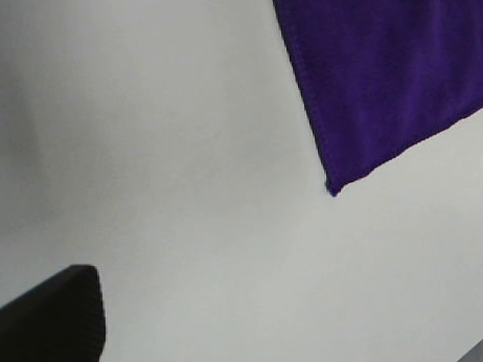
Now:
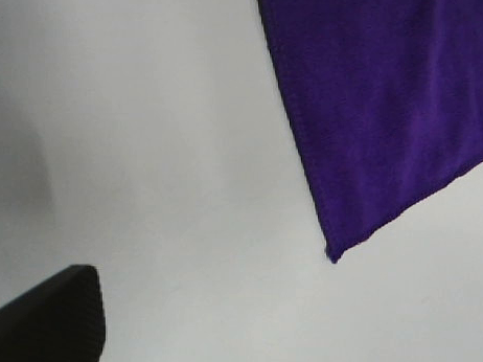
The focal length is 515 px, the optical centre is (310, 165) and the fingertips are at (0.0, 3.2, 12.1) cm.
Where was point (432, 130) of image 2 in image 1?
[435, 70]
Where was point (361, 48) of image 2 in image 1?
out of view
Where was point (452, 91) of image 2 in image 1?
[456, 31]
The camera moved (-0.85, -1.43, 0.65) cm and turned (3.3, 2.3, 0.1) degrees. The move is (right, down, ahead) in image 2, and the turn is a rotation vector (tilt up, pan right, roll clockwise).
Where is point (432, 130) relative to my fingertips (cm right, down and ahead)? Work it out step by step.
Same point in image 1: (435, 70)
Lens distortion: small
Without the rotation = (435, 70) rotated by (-3.3, -2.3, -0.1) degrees = (412, 101)
Parallax in y = 101 - 130 = -29 px
Pixels from centre = 101 - 165 = -64 px
Depth = (focal length · move down - pixels from centre · move ahead) / parallax = (515 · (-1.43) - (-64) · 0.65) / (-29) = (-736.45 - (-41.6)) / (-29) = -694.85 / (-29) = 24.0 cm
Right of the camera = (x - centre x) · depth / focal length = (432 - 310) · 24.0 / 515 = 5.7 cm
Down from the camera = (y - centre y) · depth / focal length = (130 - 165) · 24.0 / 515 = -1.6 cm
Offset = (right, down, depth) - fingertips = (5.7, -1.6, 24.0) - (0.0, 3.2, 12.1) = (5.7, -4.8, 11.9) cm
Between the fingers? no
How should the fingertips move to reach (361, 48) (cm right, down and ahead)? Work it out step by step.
Same point in image 1: out of view, so can't triangulate
Estimated depth ≈ 20.6 cm
Right of the camera = (x - centre x) · depth / focal length = (361 - 310) · 20.6 / 515 = 2.0 cm
Down from the camera = (y - centre y) · depth / focal length = (48 - 165) · 20.6 / 515 = -4.7 cm
Offset = (right, down, depth) - fingertips = (2.0, -4.7, 20.6) - (0.0, 3.2, 12.1) = (2.0, -7.9, 8.5) cm
Between the fingers? no
